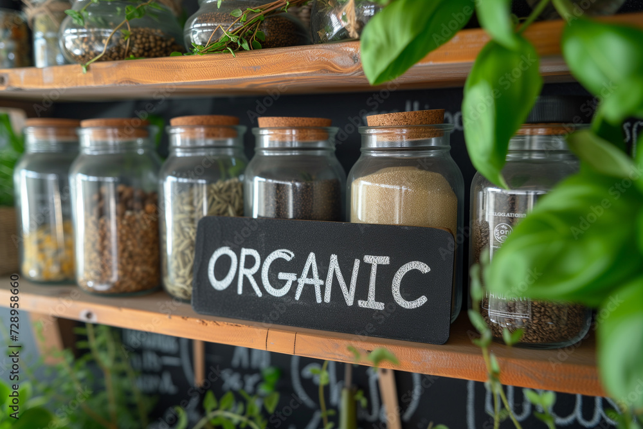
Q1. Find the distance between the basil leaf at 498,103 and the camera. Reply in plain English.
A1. The range from the camera to the basil leaf at 498,103 is 27 centimetres.

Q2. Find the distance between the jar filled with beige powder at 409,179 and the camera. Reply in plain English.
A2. The range from the camera to the jar filled with beige powder at 409,179 is 38 centimetres.

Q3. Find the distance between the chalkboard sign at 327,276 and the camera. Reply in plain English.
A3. The range from the camera to the chalkboard sign at 327,276 is 40 centimetres.

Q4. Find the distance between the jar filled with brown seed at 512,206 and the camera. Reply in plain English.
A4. The range from the camera to the jar filled with brown seed at 512,206 is 36 centimetres.

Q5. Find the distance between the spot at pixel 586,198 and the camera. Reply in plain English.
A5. The range from the camera to the spot at pixel 586,198 is 24 centimetres.

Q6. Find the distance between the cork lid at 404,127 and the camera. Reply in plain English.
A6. The range from the camera to the cork lid at 404,127 is 39 centimetres.

